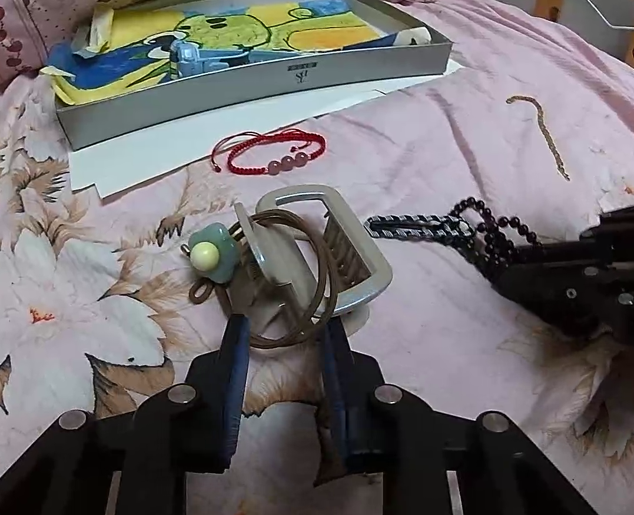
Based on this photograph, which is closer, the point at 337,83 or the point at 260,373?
the point at 260,373

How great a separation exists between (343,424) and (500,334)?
106mm

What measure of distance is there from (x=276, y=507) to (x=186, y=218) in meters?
0.137

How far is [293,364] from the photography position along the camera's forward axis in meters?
0.131

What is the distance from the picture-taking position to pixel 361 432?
73mm

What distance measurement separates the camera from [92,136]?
208 millimetres

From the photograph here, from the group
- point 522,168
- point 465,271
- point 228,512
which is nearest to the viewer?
point 228,512

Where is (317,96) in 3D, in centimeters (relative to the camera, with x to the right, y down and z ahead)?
(0.2, -12.3, 25.8)

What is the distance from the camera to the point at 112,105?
0.198m

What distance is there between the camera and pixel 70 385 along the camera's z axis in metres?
0.112

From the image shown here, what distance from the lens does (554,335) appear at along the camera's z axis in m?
0.147

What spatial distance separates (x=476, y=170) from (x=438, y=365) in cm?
13.8

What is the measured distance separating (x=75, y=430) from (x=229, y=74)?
0.231 metres

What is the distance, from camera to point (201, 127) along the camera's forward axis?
0.225 m

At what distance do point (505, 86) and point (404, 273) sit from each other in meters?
0.268

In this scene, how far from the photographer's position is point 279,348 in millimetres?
134

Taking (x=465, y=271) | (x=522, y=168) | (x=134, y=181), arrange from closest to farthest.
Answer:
(x=465, y=271) < (x=134, y=181) < (x=522, y=168)

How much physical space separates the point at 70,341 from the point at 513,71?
1.463 ft

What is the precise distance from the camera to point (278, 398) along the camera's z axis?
122 millimetres

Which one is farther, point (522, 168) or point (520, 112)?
point (520, 112)

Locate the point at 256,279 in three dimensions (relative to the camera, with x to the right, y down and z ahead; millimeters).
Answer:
(-21, 8, 127)

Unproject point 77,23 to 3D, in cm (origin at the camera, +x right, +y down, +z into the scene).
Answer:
(-26.8, -26.6, 27.9)

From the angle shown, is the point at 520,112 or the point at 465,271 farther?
the point at 520,112
